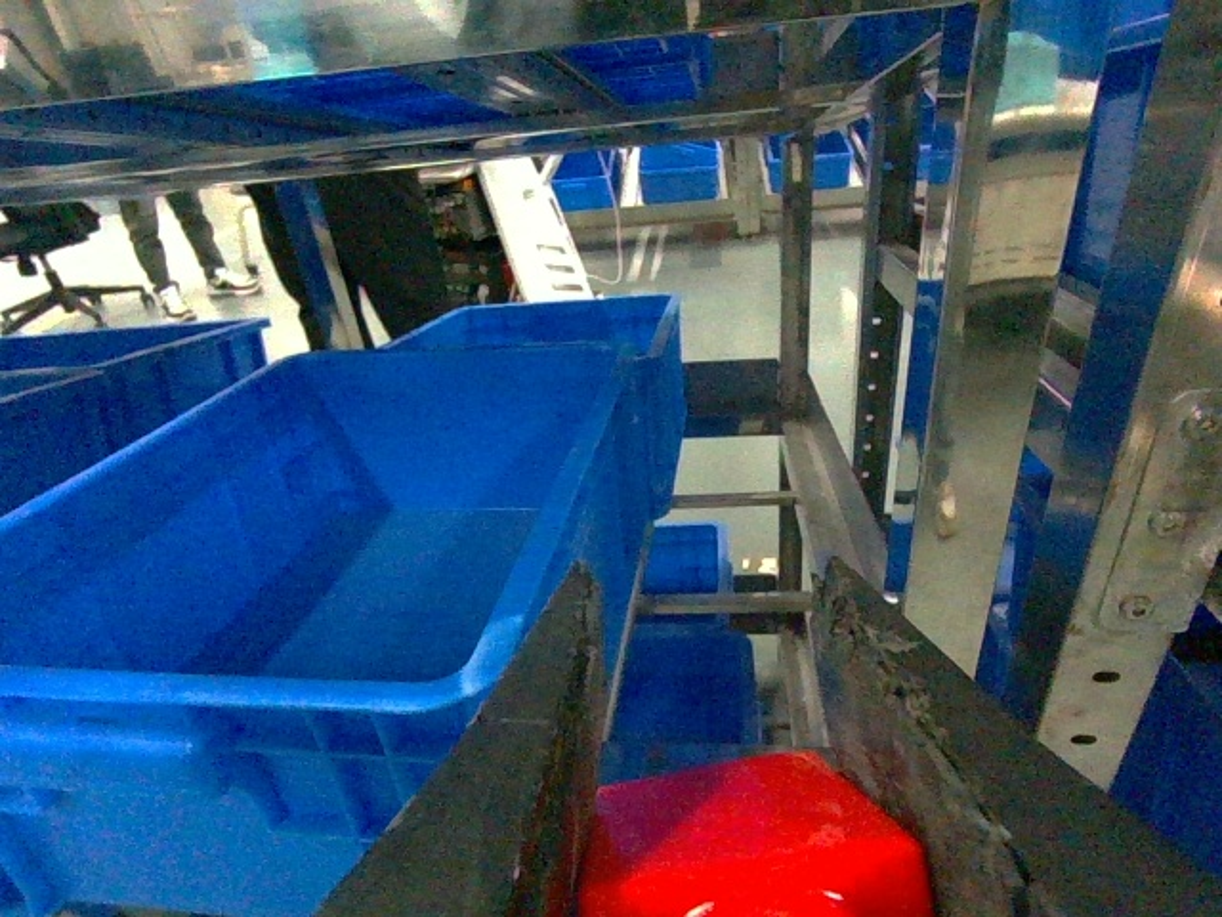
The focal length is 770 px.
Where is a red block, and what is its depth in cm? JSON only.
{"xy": [755, 843], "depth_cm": 7.2}
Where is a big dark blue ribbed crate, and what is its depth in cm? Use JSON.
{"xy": [287, 554], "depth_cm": 68.5}
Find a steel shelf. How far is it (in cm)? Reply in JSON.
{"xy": [955, 383], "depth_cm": 28.0}
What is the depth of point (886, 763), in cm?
7.6
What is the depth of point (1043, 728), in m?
0.41
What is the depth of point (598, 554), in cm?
48.5
